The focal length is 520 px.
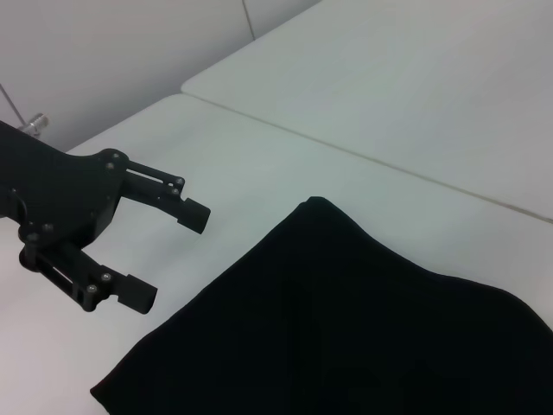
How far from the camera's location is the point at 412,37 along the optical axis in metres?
0.713

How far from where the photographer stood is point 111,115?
80.6 cm

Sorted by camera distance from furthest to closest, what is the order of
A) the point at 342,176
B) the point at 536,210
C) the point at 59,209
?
the point at 342,176 → the point at 536,210 → the point at 59,209

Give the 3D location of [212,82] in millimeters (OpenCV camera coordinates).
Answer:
(-103, -190, 781)

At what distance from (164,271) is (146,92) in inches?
17.46

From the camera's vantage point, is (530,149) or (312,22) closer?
(530,149)

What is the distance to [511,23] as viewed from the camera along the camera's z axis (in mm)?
666

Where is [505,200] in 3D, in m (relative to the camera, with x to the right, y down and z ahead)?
(0.179, -0.008, 0.423)

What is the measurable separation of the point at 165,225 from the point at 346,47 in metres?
0.391

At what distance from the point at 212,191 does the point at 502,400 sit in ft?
1.140

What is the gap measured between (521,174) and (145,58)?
1.897ft

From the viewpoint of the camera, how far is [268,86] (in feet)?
2.352

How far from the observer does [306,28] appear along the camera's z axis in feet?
2.783

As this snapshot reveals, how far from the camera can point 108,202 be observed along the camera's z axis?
1.016 ft

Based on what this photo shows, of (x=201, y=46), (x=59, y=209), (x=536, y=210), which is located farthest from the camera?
(x=201, y=46)

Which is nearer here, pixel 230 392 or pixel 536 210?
pixel 230 392

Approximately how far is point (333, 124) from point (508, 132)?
0.182 meters

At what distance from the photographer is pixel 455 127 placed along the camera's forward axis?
1.712 ft

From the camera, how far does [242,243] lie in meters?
0.467

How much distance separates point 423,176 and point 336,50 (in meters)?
0.342

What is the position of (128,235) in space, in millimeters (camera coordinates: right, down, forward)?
(-153, 25, 525)

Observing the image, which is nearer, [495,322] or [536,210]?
[495,322]

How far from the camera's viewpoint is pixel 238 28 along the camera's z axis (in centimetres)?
87.5
